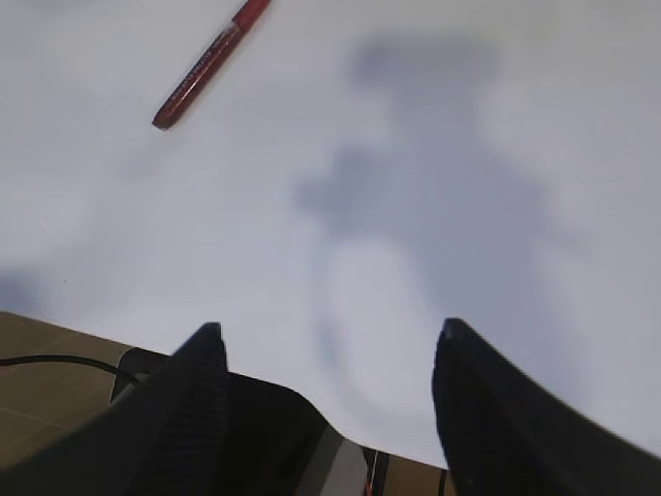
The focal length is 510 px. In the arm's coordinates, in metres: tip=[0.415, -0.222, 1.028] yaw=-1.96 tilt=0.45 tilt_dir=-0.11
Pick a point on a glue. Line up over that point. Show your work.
Glue: pixel (210, 62)
Going straight down, the gripper lands at: (366, 266)
Offset right in the image ~ -0.116 m
Offset up in the image ~ 0.150 m
Image right, in the arm's axes = (cos(yaw), sin(yaw)) = (cos(-1.96), sin(-1.96)) = (-0.379, -0.925)
Image up, in the arm's axes = (-sin(yaw), cos(yaw)) = (0.925, -0.379)
Move = offset right * image right + offset up * image up = -0.116 * (-0.379, -0.925) + 0.150 * (0.925, -0.379) = (0.183, 0.050) m
New position = tip + move = (0.415, -0.222) + (0.183, 0.050) = (0.598, -0.172) m
Length of the move = sqrt(0.183**2 + 0.050**2) = 0.190 m
Lined up before the move (within 0.02 m)? 0.190 >= 0.02, so no
